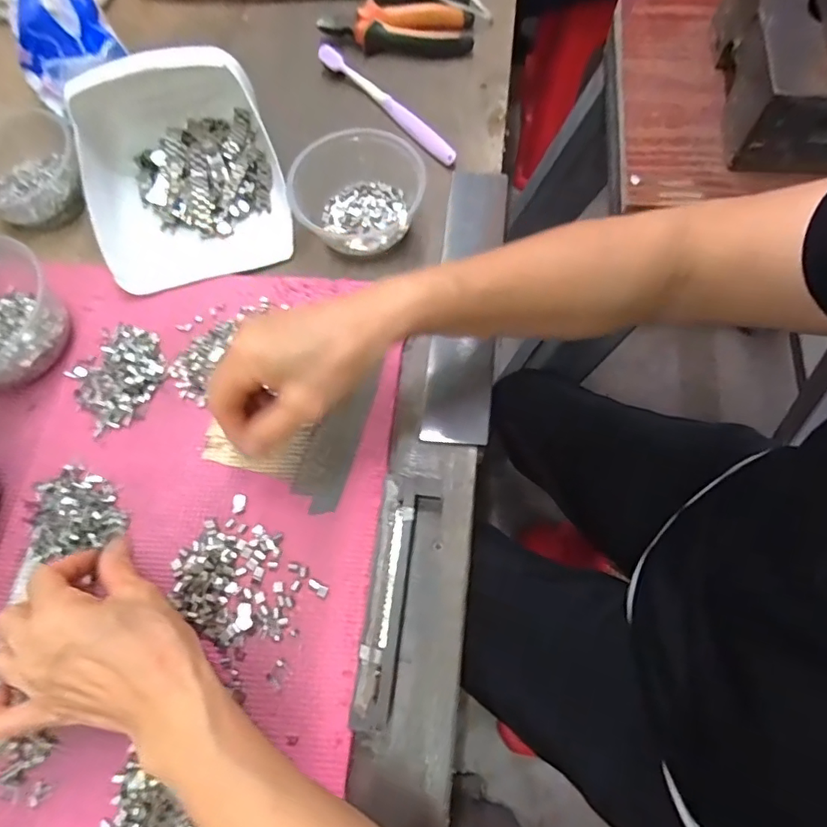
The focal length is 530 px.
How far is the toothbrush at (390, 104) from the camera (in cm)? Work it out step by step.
Edges: (318, 47), (455, 162)
Real size parallel to the image plane ≈ 16.8 cm
Size in the image = √((455 − 318)² + (162 − 47)²) = 179 px
Depth = focal length × real size ÷ size in the image = 530 × 16.8 ÷ 179 = 49.7 cm
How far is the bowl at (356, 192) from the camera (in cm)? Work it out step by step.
Edges: (286, 185), (426, 185)
Real size parallel to the image plane ≈ 11.5 cm
Size in the image = 426 − 286 = 140 px
Depth = focal length × real size ÷ size in the image = 530 × 11.5 ÷ 140 = 43.5 cm
